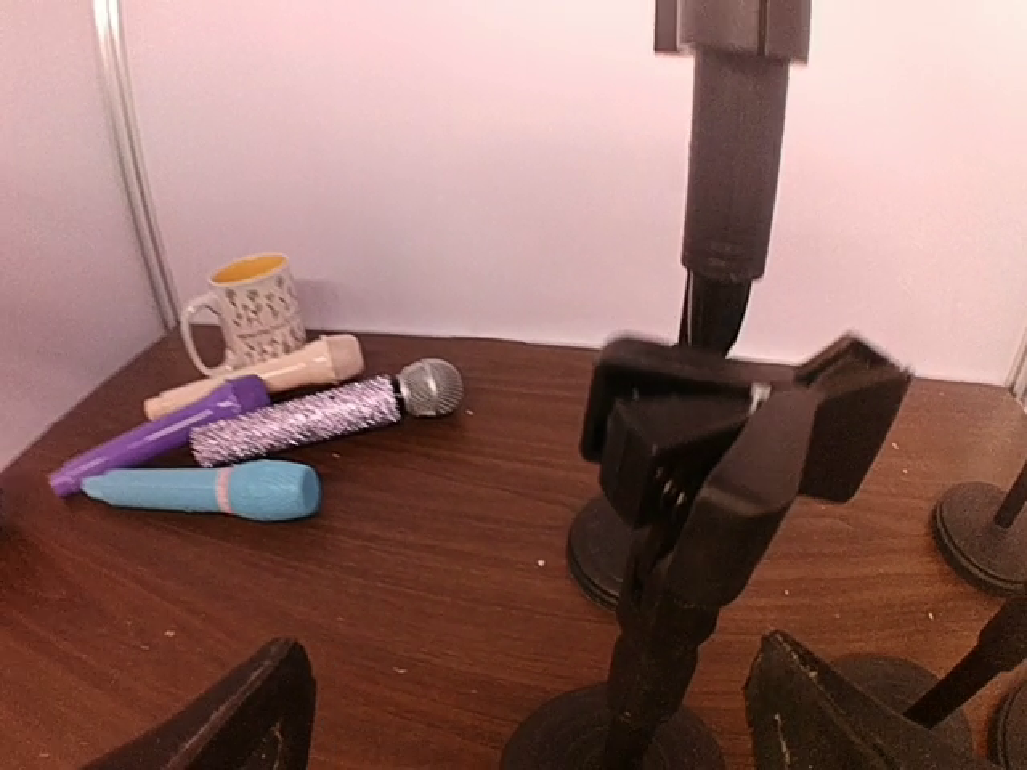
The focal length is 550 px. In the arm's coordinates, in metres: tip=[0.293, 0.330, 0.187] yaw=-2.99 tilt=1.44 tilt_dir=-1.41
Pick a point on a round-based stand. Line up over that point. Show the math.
Round-based stand: pixel (562, 737)
Where the gripper would land: below the picture
Offset right in the picture ≈ 0.006 m
Offset up in the picture ≈ 0.052 m
Picture right, in the arm's axes = (cos(yaw), sin(yaw)) = (cos(-2.99), sin(-2.99)) = (-0.989, -0.151)
Picture up, in the arm's axes = (-sin(yaw), cos(yaw)) = (0.151, -0.989)
Move = offset right × picture right + offset up × picture up = 0.006 × (-0.989, -0.151) + 0.052 × (0.151, -0.989) = (0.002, -0.052) m
Goal = tip + move = (0.293, 0.330) + (0.002, -0.052) = (0.295, 0.278) m
Distance to move = √(0.002² + (-0.052)²) = 0.052 m
Lined up to begin with (within 0.02 m)? 0.052 ≥ 0.02, so no
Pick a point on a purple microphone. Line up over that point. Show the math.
Purple microphone: pixel (244, 393)
Where the gripper would land: below the picture
Offset right in the picture ≈ -0.260 m
Offset up in the picture ≈ 0.325 m
Picture right, in the arm's axes = (cos(yaw), sin(yaw)) = (cos(-2.99), sin(-2.99)) = (-0.989, -0.151)
Picture up, in the arm's axes = (-sin(yaw), cos(yaw)) = (0.151, -0.989)
Move = offset right × picture right + offset up × picture up = -0.260 × (-0.989, -0.151) + 0.325 × (0.151, -0.989) = (0.306, -0.282) m
Goal = tip + move = (0.293, 0.330) + (0.306, -0.282) = (0.599, 0.048) m
Distance to move = √(0.306² + (-0.282)²) = 0.416 m
Lined up to begin with (within 0.02 m)? 0.416 ≥ 0.02, so no
